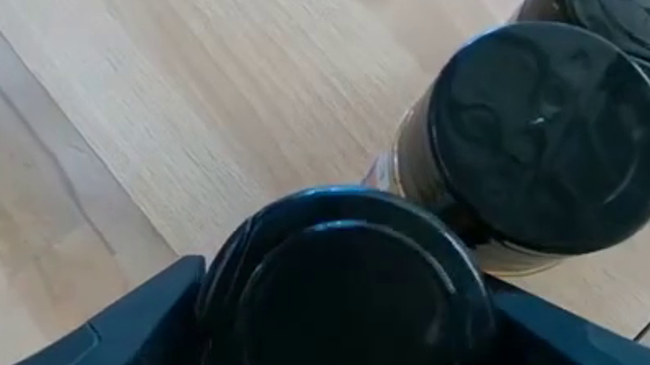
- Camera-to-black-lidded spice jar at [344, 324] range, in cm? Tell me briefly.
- 8.0 centimetres, roughly.
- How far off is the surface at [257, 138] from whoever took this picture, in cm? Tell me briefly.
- Approximately 20.9 centimetres.
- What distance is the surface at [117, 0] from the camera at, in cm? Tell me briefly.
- 21.9 centimetres or so.
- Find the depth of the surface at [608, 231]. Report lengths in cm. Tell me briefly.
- Roughly 9.4 centimetres.
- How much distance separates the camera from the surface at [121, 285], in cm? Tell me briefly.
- The depth is 22.9 centimetres.
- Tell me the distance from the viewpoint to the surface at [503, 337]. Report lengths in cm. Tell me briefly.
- Around 8.1 centimetres.
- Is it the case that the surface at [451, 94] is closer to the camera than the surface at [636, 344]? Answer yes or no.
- no
